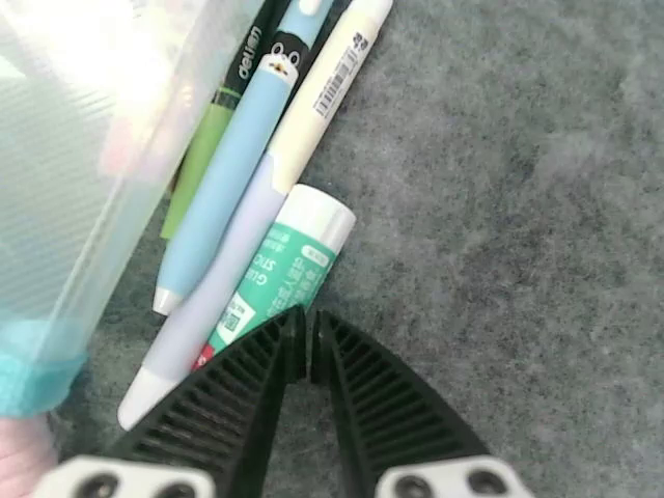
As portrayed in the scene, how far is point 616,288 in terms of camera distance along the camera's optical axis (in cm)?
15.1

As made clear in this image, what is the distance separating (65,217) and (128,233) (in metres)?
0.017

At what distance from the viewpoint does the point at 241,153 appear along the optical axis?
0.419 ft

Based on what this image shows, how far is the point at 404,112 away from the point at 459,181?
2.7cm

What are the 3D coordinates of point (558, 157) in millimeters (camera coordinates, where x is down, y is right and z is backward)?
(-30, 70, -152)

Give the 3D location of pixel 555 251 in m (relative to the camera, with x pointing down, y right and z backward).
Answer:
(0.001, 0.068, -0.149)

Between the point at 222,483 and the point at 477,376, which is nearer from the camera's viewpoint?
the point at 222,483

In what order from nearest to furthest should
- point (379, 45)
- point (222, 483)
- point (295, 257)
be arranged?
1. point (222, 483)
2. point (295, 257)
3. point (379, 45)

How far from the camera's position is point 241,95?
132 millimetres

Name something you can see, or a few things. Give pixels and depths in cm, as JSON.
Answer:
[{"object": "green pen", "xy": [196, 162], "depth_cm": 13.0}, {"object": "light blue pen", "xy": [236, 150], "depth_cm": 12.8}, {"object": "cream pen", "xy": [312, 103], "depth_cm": 13.2}, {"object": "green glue stick", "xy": [281, 273], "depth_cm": 12.3}]

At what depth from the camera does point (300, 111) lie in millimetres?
131

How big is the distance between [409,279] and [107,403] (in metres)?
0.091

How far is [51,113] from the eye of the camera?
12.7 centimetres

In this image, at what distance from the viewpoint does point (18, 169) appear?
12.6 cm

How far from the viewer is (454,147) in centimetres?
14.7

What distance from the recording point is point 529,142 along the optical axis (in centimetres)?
15.1

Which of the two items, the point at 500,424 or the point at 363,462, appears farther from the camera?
the point at 500,424

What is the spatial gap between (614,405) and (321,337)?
0.100 meters
